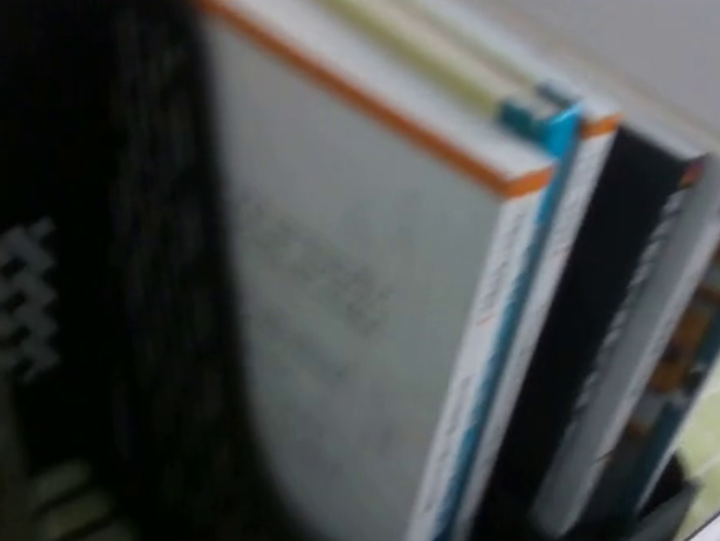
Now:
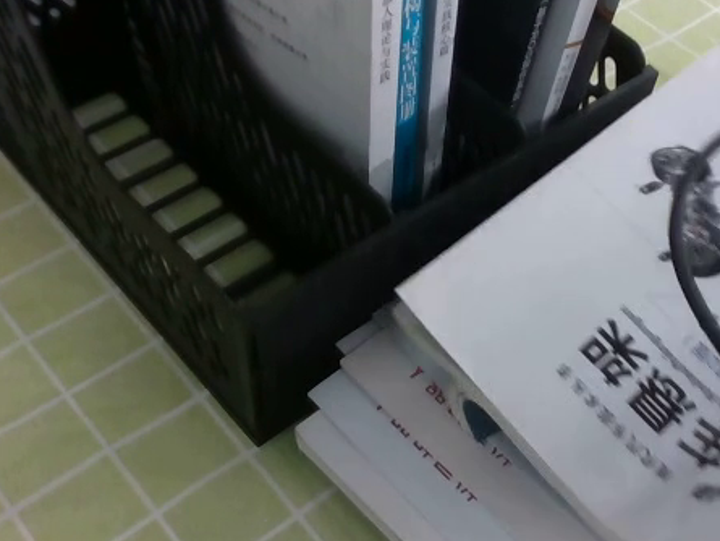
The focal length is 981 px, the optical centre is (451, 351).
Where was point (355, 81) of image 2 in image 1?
[394, 506]
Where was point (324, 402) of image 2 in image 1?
out of view
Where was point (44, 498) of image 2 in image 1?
out of view
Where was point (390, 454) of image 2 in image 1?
out of view
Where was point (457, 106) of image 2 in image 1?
[485, 517]
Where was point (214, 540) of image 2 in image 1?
out of view
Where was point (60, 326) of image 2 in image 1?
out of view
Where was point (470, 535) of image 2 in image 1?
out of view
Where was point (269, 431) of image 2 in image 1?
out of view
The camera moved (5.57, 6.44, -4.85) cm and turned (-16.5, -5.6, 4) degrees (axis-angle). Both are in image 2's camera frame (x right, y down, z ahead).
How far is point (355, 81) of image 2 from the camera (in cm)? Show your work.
Same point in image 1: (394, 506)
Lens distortion: small
Without the rotation = (394, 506) rotated by (16.5, 5.6, -4) degrees = (492, 222)
Shift in y = 222 - 81 = 141 px
Pixels from centre = 222 - 351 = -129 px
Depth = (focal length * move down - pixels from centre * move ahead) / shift = (981 * 6.44 - (-129) * (-4.85)) / 141 = (6317.64 - 625.65) / 141 = 5691.99 / 141 = 40.4 cm
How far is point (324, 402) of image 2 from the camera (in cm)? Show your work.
Same point in image 1: out of view, so can't triangulate
Estimated depth ~ 42.9 cm
